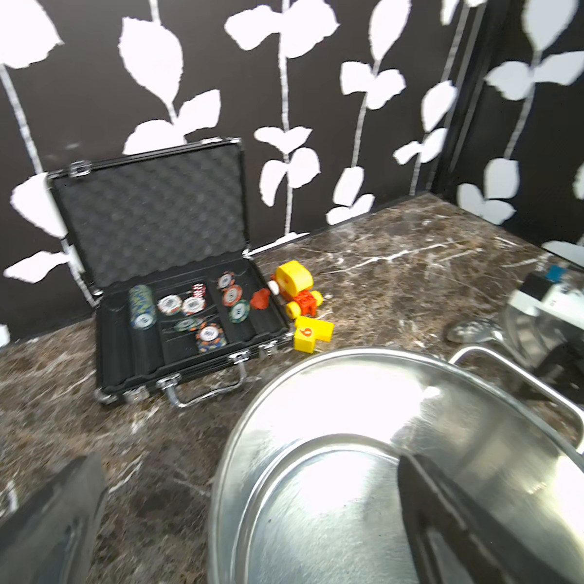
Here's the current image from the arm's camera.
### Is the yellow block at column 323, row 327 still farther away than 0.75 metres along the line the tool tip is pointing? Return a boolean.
False

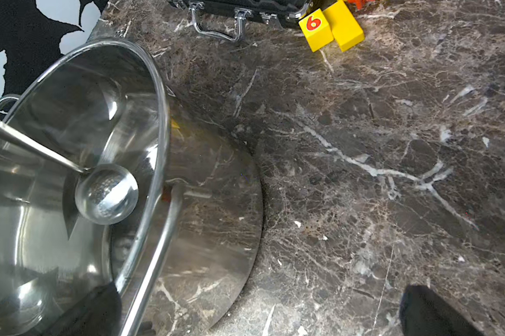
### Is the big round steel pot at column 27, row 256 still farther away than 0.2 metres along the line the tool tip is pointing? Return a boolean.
False

